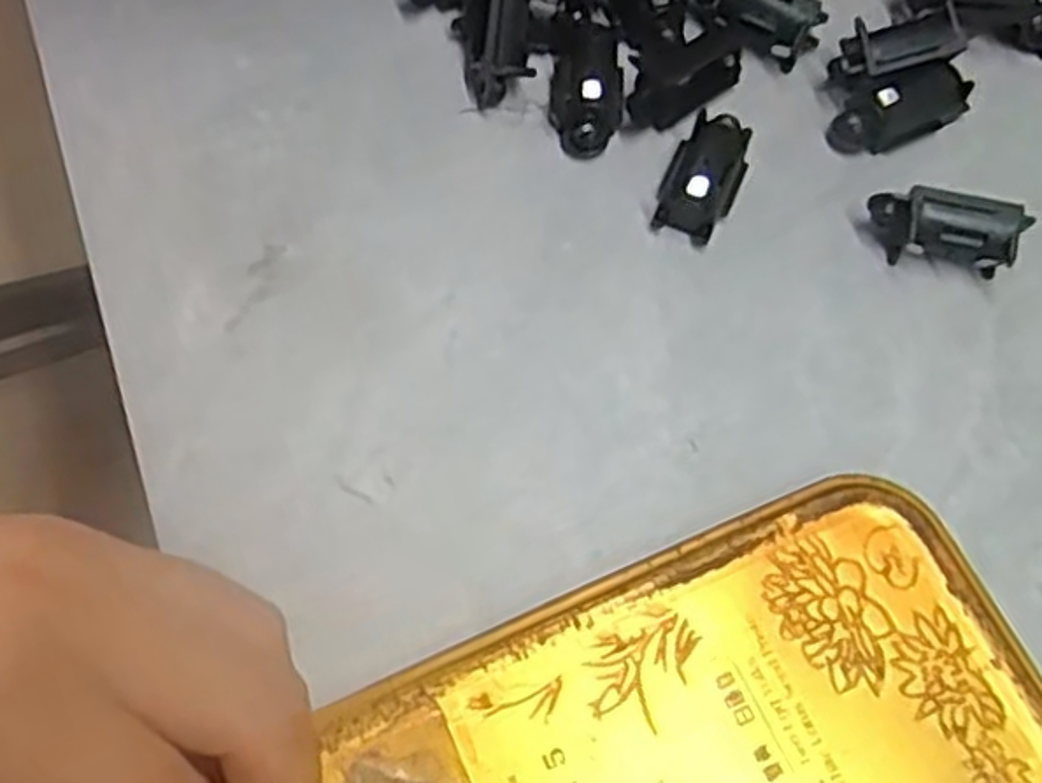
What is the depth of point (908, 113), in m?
0.274
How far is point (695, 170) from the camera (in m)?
0.263
